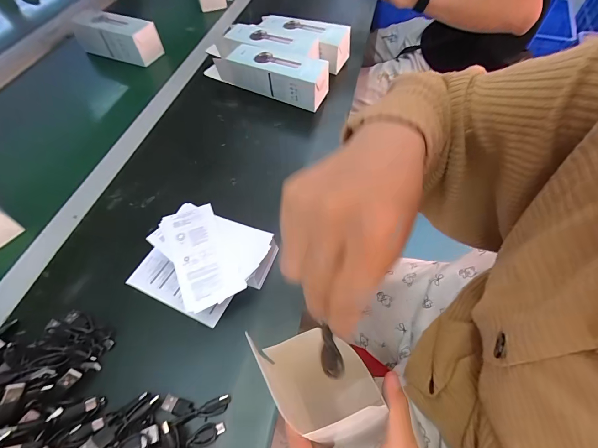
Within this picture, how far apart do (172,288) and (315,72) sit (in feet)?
1.275

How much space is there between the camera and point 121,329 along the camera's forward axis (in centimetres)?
31.7

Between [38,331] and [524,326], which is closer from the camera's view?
[524,326]

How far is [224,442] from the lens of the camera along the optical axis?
10.48 inches

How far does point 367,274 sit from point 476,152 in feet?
0.841

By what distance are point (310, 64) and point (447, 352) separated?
1.523ft

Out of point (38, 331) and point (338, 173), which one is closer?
point (338, 173)

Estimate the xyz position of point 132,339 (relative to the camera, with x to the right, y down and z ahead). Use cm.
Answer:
(-17.3, 12.0, 31.4)

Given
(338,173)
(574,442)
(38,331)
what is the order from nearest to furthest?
(338,173)
(574,442)
(38,331)

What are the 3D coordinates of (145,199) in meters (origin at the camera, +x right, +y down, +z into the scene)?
(-0.208, -0.033, 0.409)

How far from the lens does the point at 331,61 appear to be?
1.822 ft

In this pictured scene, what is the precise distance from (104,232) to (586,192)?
480 millimetres

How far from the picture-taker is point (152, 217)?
0.397 m

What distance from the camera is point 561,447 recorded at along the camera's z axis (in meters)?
0.203

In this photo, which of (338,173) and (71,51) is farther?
(71,51)

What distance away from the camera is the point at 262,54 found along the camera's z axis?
504 millimetres

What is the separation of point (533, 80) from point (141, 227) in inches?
17.17

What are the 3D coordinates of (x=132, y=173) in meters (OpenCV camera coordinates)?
(-0.231, -0.070, 0.419)

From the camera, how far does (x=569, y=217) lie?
0.223 m

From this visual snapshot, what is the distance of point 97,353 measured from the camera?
300 millimetres

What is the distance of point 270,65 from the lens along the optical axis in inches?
19.11

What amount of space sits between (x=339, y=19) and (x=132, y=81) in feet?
2.949

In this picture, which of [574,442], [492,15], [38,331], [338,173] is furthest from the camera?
[492,15]
